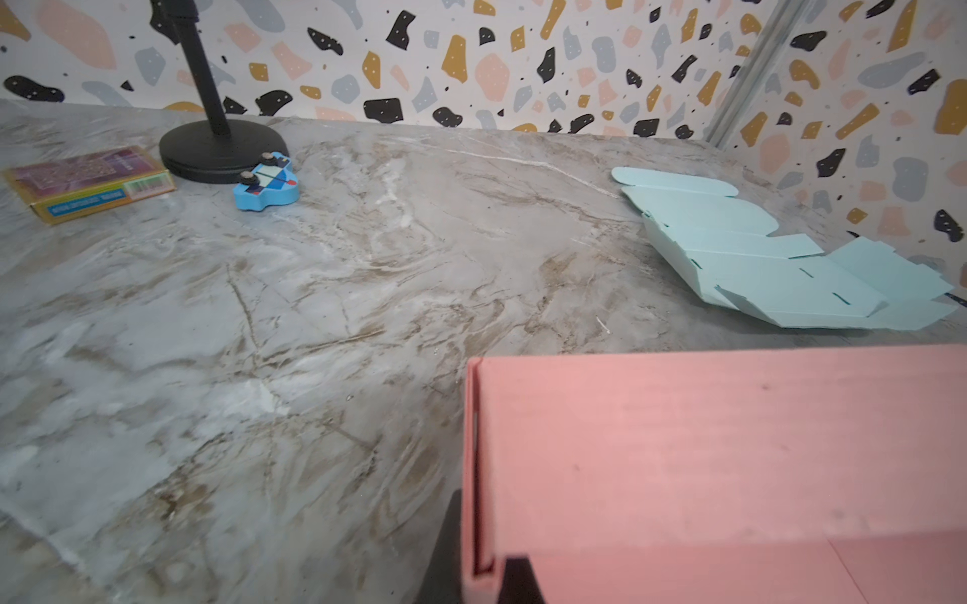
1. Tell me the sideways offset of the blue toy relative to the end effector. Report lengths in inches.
left 7.5
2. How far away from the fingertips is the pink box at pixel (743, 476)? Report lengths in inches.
2.5
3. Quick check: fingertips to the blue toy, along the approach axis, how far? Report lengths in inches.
10.7
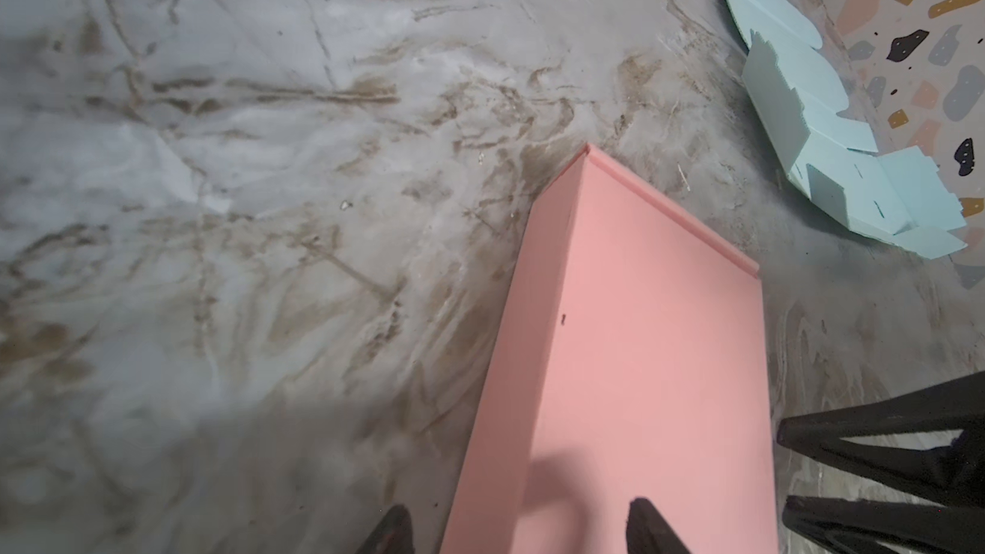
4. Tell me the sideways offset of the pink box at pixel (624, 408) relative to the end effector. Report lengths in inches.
right 1.3
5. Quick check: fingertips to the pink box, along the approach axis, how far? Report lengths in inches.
1.4
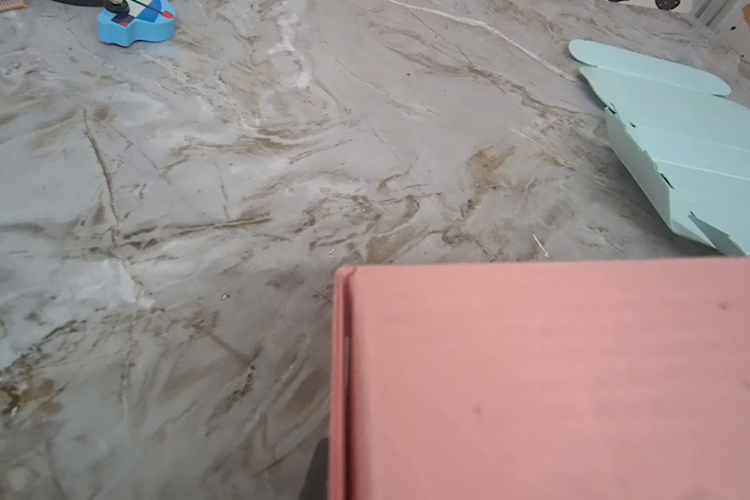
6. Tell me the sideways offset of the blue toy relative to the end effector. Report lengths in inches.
left 5.9
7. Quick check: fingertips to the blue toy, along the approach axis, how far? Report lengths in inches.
11.4
